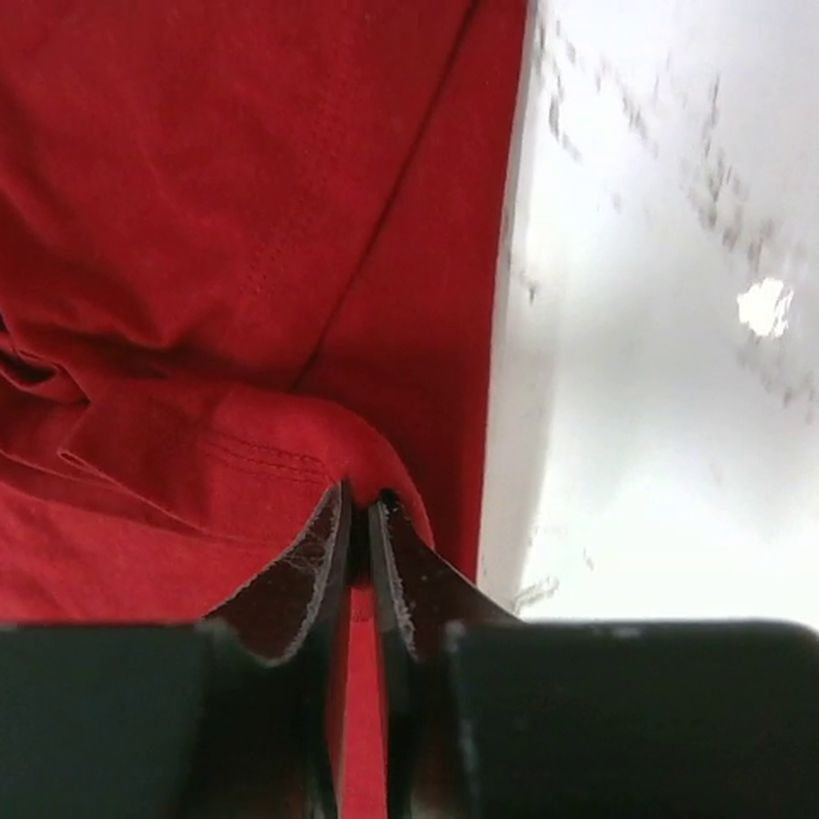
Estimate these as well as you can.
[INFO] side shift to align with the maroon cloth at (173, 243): Left: 5.3 cm.
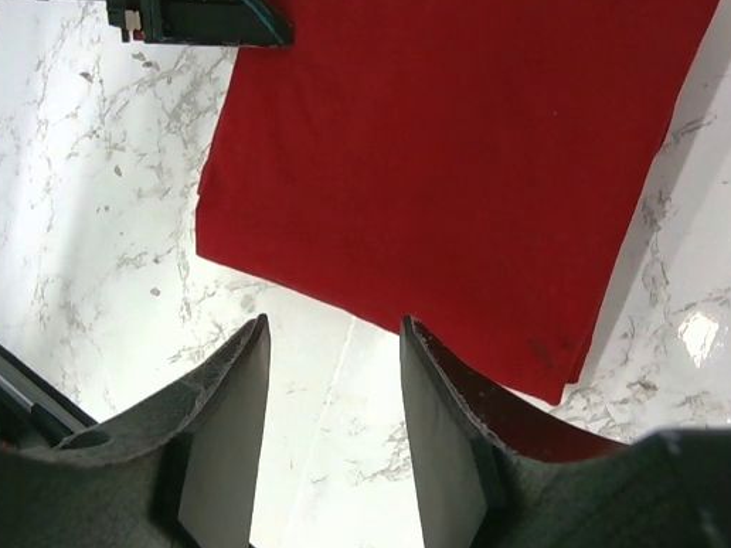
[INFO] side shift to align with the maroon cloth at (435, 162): Right: 5.2 cm.
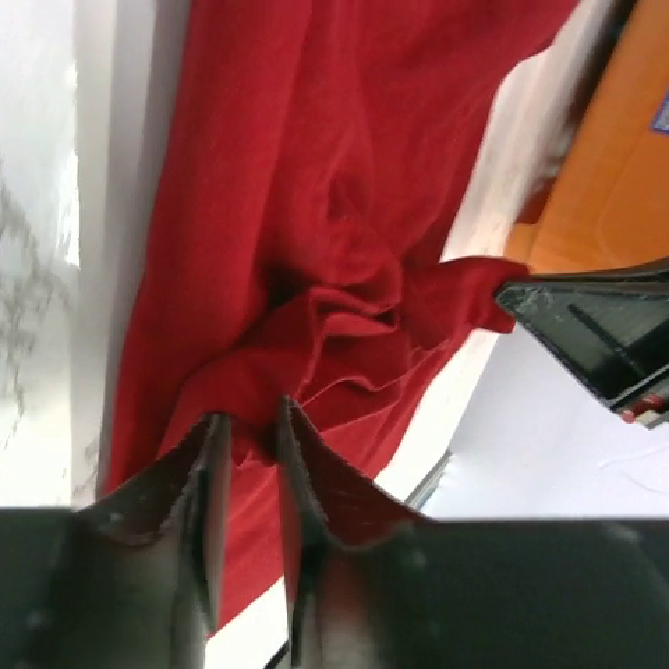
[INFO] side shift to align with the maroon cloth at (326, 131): Right: 2.2 cm.
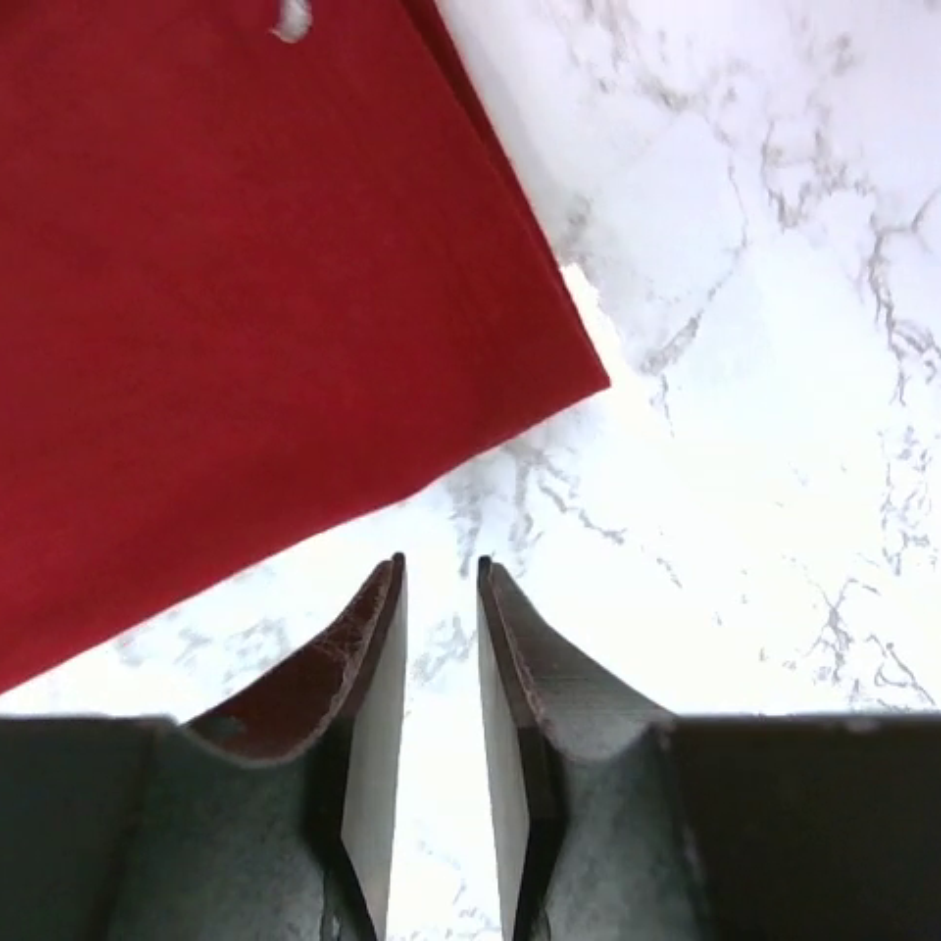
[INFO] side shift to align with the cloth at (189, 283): Left: 5.5 cm.
